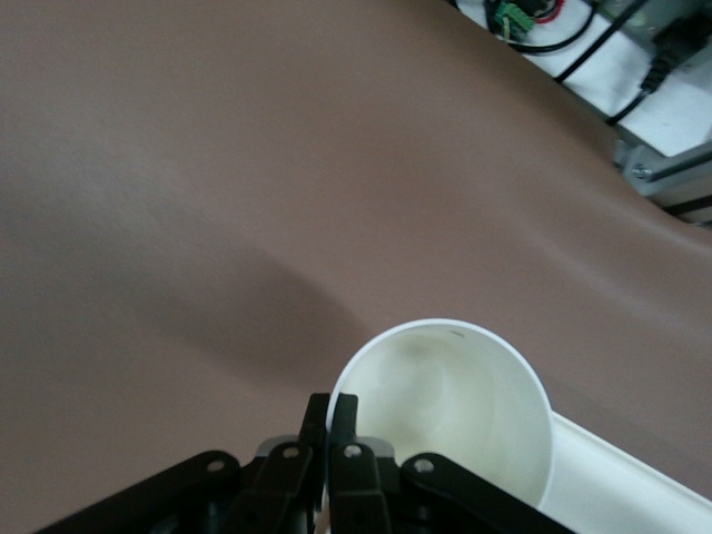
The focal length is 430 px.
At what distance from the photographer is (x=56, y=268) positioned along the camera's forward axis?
0.906 ft

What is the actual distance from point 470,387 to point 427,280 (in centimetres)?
12.7

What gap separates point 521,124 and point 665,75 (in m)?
0.121

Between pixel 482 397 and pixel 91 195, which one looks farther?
pixel 91 195

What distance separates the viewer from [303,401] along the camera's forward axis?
286 mm

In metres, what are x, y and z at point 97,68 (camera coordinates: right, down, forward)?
(-0.179, -0.139, 0.291)

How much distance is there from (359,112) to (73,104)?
0.635 feet

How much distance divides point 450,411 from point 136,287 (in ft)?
0.698

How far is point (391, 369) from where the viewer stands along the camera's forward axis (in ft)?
0.657

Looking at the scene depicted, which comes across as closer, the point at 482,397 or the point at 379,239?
the point at 482,397

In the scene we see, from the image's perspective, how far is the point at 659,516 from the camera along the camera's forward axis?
0.304 m

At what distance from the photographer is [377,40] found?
31.6cm

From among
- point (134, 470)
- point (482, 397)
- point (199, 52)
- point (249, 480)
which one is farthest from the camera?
point (199, 52)

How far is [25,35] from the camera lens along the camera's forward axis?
288 millimetres

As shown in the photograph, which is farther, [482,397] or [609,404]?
[609,404]

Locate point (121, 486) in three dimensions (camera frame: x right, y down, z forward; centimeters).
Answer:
(-15.0, 13.5, 26.9)

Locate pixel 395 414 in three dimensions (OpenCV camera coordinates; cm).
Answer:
(1.7, 6.6, 20.1)

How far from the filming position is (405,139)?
31.1 cm

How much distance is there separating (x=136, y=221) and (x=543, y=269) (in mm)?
286

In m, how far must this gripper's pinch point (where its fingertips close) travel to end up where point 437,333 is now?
0.057

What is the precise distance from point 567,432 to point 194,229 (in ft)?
0.965

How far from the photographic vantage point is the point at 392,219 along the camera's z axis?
0.305m

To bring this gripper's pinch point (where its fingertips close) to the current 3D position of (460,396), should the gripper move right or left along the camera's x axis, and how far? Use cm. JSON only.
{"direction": "right", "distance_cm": 5.5}

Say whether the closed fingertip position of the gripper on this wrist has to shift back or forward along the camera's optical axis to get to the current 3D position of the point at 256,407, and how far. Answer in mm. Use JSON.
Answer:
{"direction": "forward", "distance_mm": 118}

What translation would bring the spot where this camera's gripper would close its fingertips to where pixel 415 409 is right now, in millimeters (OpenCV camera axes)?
(36, 2, 37)

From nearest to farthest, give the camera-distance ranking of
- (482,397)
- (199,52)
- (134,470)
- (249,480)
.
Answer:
(249,480)
(482,397)
(134,470)
(199,52)

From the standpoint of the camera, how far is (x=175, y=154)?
0.292 metres
